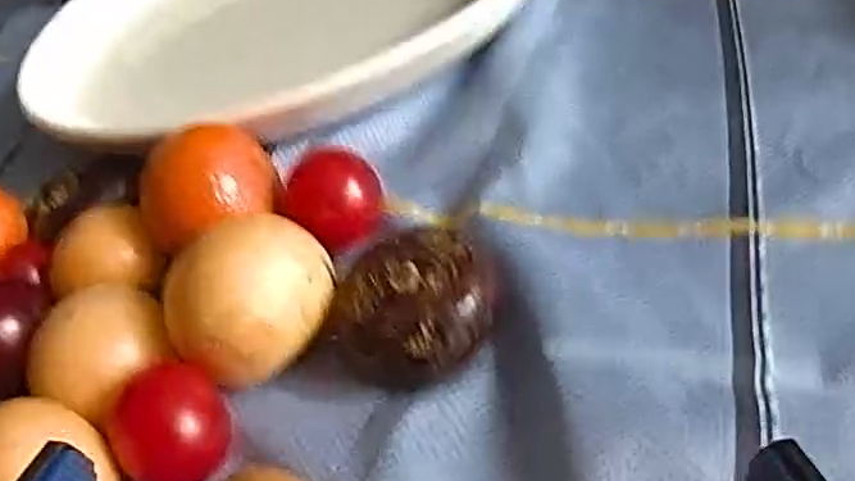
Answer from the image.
- Compared with the spot now at the image centre, does the red round fruit at [171, 425] slip out of the picture later or earlier when the camera turns left?
- later
- Should the operator aim the camera further right or left to push the red round fruit at [171, 425] out of the frame sooner?
- right
